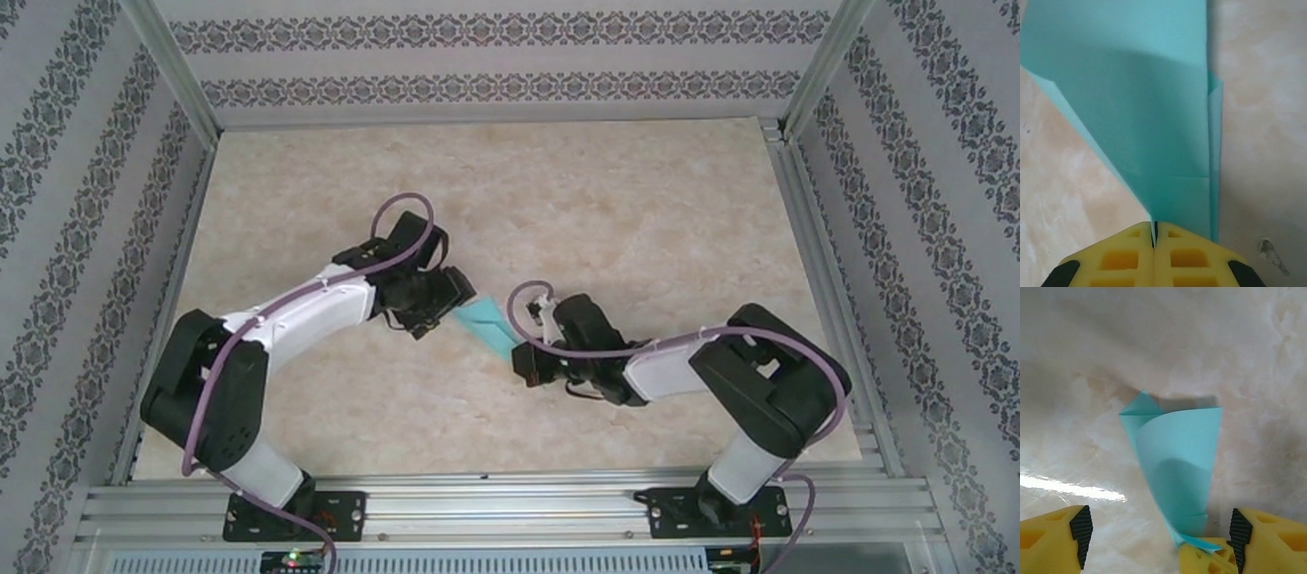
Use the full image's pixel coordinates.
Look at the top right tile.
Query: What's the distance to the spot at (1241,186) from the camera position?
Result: Roughly 8.7 cm.
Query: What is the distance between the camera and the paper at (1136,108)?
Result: I'd say 11.5 cm.
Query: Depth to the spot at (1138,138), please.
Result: The spot at (1138,138) sits about 11.0 cm away.
